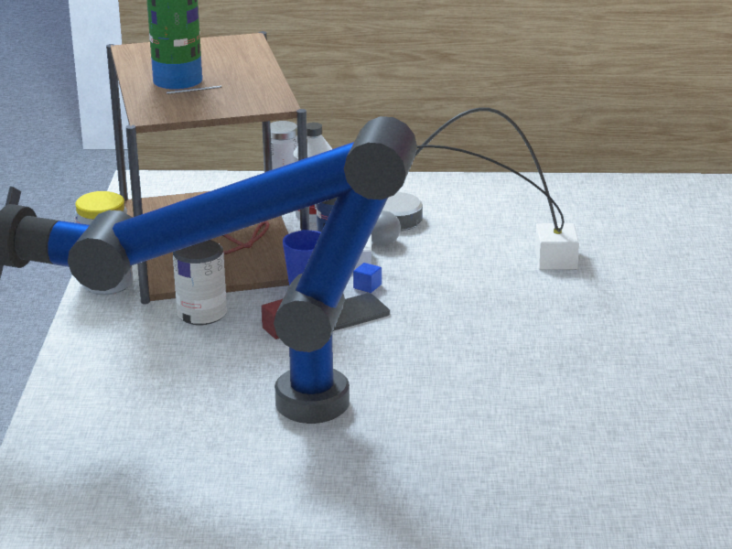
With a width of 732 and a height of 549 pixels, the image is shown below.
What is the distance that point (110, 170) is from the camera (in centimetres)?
456.6

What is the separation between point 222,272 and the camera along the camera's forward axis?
237.1 cm

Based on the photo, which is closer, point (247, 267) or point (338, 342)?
point (338, 342)

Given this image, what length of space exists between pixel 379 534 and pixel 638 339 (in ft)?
1.952

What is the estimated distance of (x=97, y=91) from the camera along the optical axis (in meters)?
4.608

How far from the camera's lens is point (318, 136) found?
2642 millimetres

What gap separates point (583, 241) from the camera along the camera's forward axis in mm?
2618

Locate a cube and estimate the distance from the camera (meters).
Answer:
(367,277), 2.458 meters

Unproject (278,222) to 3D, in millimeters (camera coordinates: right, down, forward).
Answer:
(-144, -85, 2663)

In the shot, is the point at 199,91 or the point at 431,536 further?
the point at 199,91

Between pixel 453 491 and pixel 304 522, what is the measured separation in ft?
0.634

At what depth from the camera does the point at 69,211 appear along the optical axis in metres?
4.331

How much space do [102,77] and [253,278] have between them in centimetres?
224.6

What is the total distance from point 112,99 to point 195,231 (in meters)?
0.687

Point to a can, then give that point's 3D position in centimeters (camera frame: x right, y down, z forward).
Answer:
(200, 283), at (-24.0, 1.3, 235.0)

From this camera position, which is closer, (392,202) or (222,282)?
(222,282)

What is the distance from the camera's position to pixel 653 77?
2982mm

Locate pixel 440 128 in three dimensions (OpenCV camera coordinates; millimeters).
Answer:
(114, -223, 2468)

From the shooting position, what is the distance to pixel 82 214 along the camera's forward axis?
2.413 m
